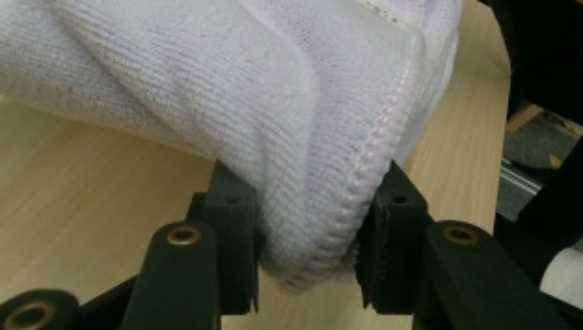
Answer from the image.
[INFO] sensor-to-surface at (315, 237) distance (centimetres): 8.5
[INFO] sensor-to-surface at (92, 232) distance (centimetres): 17.2
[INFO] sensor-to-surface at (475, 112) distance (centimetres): 30.8
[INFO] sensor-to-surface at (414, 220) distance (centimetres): 8.0
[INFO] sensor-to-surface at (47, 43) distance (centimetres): 8.8
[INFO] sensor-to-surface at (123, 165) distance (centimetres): 19.5
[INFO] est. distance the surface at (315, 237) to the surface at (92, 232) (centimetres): 12.8
